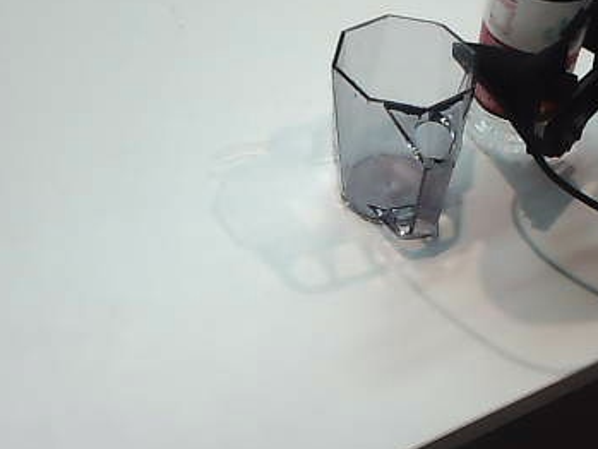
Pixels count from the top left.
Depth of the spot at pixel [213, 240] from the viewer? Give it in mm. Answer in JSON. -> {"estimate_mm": 464}
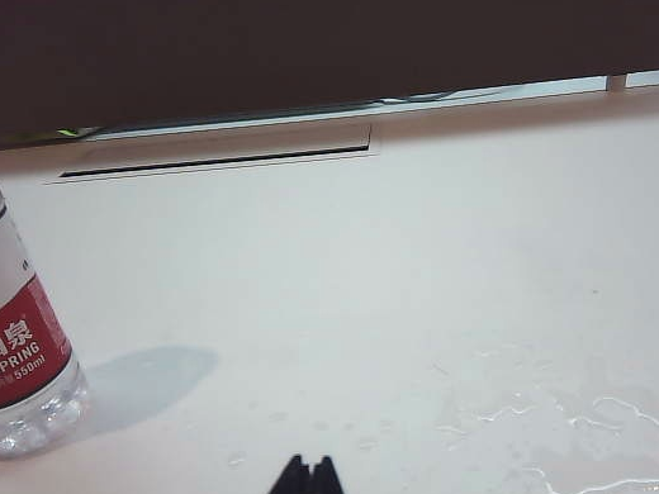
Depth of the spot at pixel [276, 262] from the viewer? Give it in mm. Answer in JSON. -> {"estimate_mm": 465}
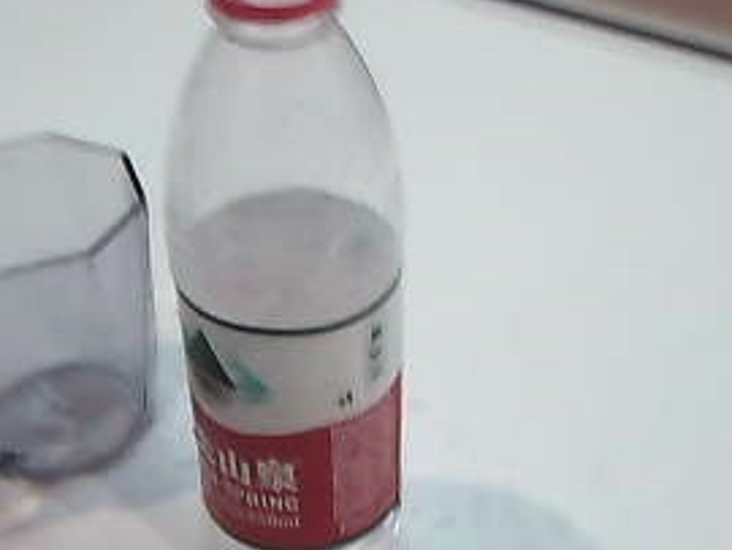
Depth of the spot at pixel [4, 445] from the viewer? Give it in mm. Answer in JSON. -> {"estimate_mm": 439}
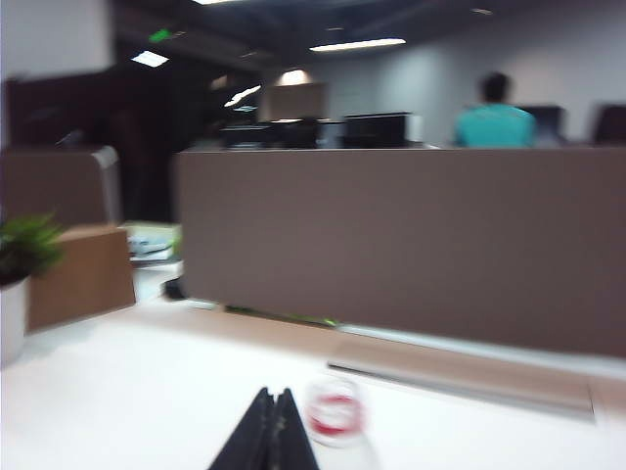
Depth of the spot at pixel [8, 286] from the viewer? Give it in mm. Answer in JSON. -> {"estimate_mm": 772}
